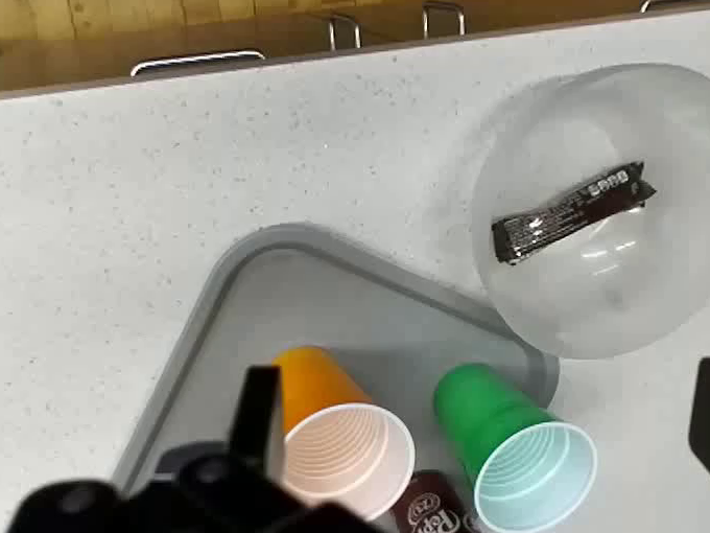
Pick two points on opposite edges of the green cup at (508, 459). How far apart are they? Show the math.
True size ≈ 12.4 cm
Opposite edges: (435, 410), (577, 506)
Apparent size = √((577 - 435)² + (506 - 410)²) = 171 px
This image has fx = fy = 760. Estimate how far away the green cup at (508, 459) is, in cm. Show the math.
Depth = focal length · true size / apparent size = 760 · 12.4 / 171 = 55.1 cm
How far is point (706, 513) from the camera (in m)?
0.763
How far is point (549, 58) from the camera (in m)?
0.526
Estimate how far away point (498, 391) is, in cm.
55.8
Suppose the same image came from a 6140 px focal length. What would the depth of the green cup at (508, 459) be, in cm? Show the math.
Depth = focal length · true size / apparent size = 6140 · 12.4 / 171 = 445.2 cm
